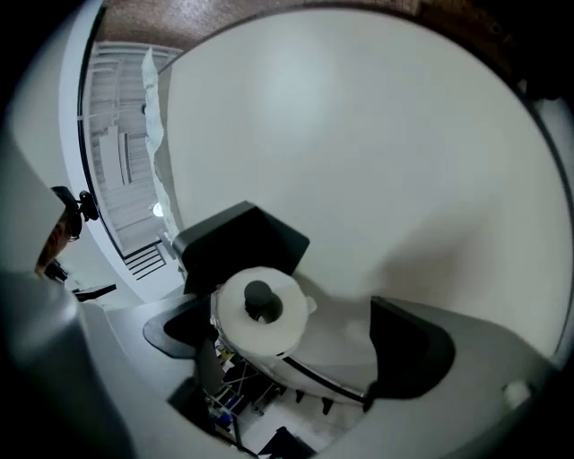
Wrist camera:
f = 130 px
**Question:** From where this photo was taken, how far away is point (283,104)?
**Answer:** The z-distance from the camera to point (283,104) is 9.8 cm.

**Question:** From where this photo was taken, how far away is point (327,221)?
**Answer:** The z-distance from the camera to point (327,221) is 13.2 cm.

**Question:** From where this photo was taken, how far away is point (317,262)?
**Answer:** The z-distance from the camera to point (317,262) is 16.3 cm.

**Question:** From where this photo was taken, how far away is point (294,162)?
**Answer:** The z-distance from the camera to point (294,162) is 12.3 cm.

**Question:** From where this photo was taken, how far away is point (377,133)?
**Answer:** The z-distance from the camera to point (377,133) is 7.5 cm.

